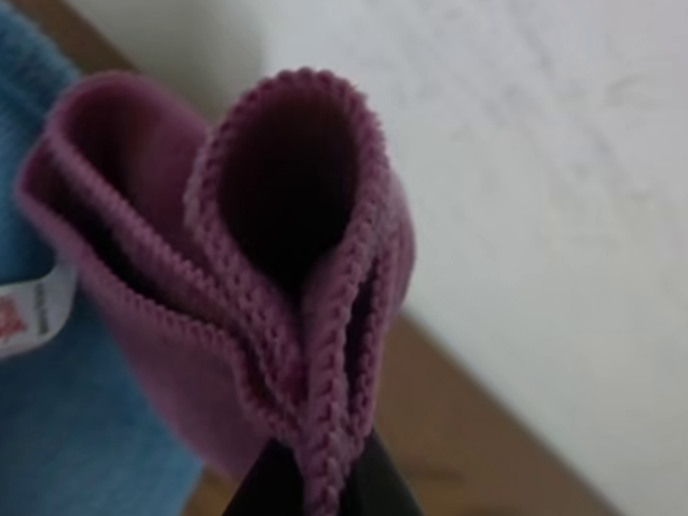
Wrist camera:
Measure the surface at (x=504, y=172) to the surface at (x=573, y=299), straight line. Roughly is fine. 11cm
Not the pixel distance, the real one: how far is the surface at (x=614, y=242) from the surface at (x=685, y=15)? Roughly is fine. 13cm
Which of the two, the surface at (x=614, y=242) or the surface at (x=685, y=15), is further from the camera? the surface at (x=614, y=242)
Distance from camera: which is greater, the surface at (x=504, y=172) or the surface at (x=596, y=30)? the surface at (x=504, y=172)
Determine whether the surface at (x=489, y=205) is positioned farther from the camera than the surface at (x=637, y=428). no
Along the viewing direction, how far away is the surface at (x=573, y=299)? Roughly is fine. 37cm
